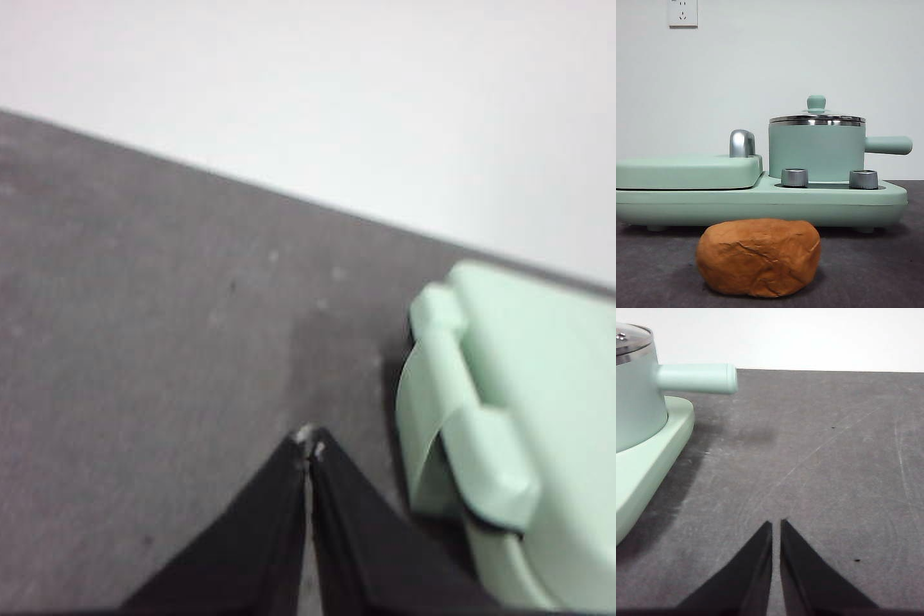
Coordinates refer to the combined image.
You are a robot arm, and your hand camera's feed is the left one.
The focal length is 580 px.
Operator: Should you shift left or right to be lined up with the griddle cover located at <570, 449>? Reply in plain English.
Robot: I'm going with right.
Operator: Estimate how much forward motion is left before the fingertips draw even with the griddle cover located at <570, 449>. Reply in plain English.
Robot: Around 105 millimeters to go.
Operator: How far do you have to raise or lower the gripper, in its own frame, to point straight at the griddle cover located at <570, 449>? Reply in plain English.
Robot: Approximately 71 millimeters down.
